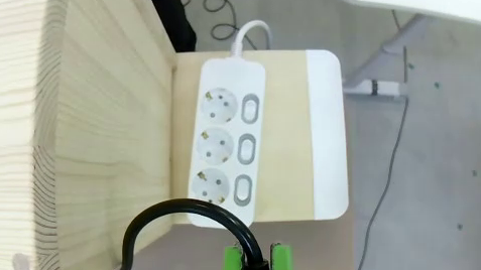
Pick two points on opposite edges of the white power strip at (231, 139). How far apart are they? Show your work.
Physical size ≈ 6.9 cm
Opposite edges: (193, 136), (260, 142)
Size in the image = sqrt((260 - 193)^2 + (142 - 136)^2) = 67 px
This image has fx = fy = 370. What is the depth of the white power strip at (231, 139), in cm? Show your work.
Distance = focal length * physical size / size in the image = 370 * 6.9 / 67 = 38.1 cm
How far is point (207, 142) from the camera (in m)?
0.374
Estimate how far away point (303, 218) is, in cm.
41.2
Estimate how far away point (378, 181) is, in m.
1.408
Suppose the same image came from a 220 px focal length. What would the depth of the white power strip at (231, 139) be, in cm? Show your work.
Distance = focal length * physical size / size in the image = 220 * 6.9 / 67 = 22.7 cm
